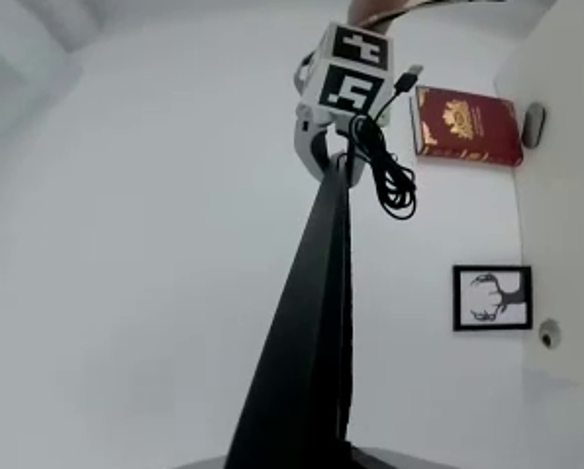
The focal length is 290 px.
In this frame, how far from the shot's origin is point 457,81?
2.389 feet

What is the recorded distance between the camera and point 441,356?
571 millimetres

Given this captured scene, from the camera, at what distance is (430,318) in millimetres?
590

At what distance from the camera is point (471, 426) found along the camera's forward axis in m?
0.53

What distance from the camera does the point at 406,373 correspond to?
564mm

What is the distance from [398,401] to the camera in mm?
550

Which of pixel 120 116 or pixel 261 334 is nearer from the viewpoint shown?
pixel 261 334

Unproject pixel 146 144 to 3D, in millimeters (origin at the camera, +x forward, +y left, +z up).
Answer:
(683, 347, 226)

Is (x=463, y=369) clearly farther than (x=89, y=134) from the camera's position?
No

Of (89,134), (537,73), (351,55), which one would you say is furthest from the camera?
(89,134)

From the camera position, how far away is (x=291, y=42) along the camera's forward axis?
74.7 cm

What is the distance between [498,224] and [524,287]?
0.16m

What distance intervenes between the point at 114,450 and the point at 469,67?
4.463 ft

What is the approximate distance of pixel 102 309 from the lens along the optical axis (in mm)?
597

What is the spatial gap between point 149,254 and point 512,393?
3.011 feet

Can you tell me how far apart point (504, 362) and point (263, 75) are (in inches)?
35.72

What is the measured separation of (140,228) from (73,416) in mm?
492

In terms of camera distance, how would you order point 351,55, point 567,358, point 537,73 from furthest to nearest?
point 537,73 → point 567,358 → point 351,55

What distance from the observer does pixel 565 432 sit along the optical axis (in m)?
0.51

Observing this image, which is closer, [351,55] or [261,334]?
[351,55]

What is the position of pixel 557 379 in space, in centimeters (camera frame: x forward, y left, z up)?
(54.5, -69.7, -34.3)

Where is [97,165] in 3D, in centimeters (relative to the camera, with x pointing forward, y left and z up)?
(67.4, 47.8, 18.5)

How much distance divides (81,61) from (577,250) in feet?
4.39
